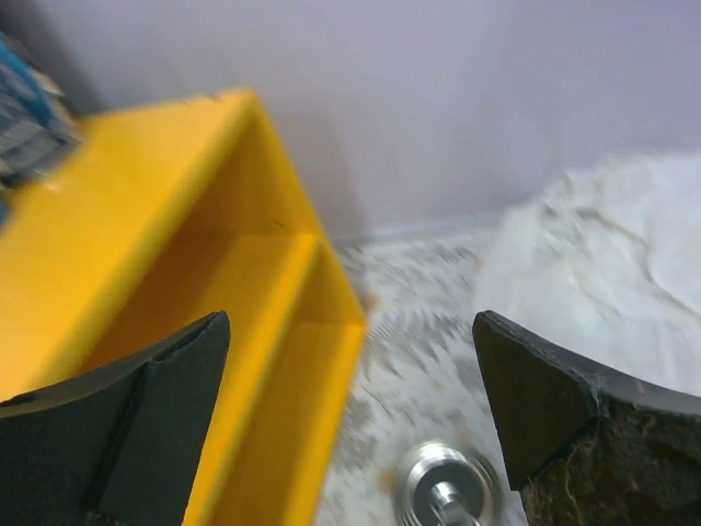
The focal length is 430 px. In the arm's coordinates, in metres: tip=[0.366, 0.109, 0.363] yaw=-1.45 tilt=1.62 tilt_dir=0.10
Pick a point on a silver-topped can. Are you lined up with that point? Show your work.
Silver-topped can: at (444, 488)
Where the gripper would land if it went straight down: (453, 506)
Offset right in the picture: about -0.005 m
Offset up in the picture: about 0.014 m
Picture right, in the arm's axes = (cos(yaw), sin(yaw)) = (cos(-1.45), sin(-1.45)) = (0.121, -0.993)
Picture up, in the arm's axes = (-sin(yaw), cos(yaw)) = (0.993, 0.121)
Move = offset right * picture right + offset up * picture up = -0.005 * (0.121, -0.993) + 0.014 * (0.993, 0.121) = (0.013, 0.007) m
Target = tip + move = (0.366, 0.109) + (0.013, 0.007) = (0.379, 0.116) m
Length of the move = sqrt(0.013^2 + 0.007^2) = 0.015 m
Lined up (within 0.02 m)? 0.015 < 0.02, so yes
